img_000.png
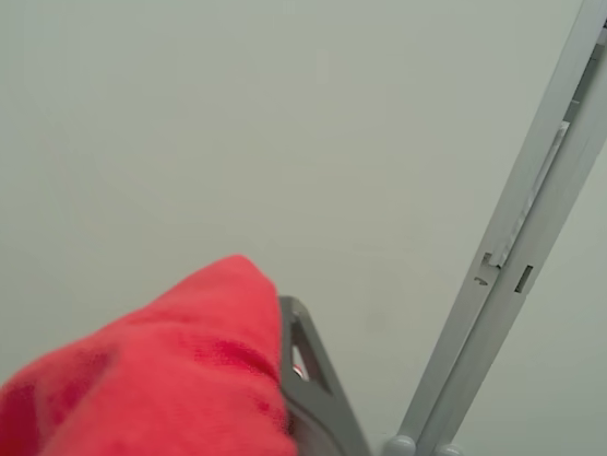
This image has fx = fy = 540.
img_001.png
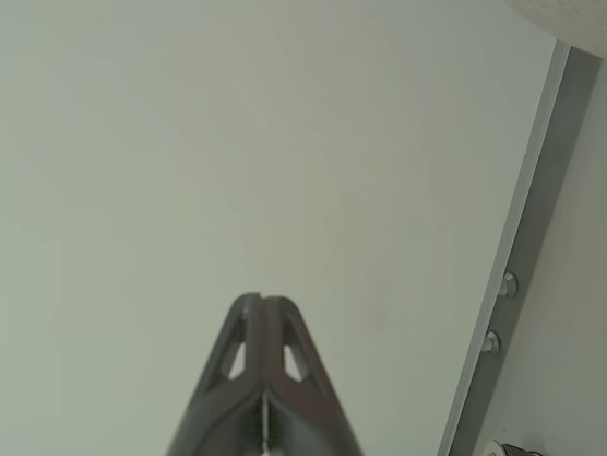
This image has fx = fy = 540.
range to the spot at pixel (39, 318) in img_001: 0.677 meters
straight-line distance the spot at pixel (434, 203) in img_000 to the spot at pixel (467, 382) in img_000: 0.237 meters
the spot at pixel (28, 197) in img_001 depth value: 0.615 meters
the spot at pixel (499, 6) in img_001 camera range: 0.635 meters
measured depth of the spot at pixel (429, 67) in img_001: 0.647 meters
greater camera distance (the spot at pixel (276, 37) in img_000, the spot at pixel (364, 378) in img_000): The spot at pixel (364, 378) in img_000
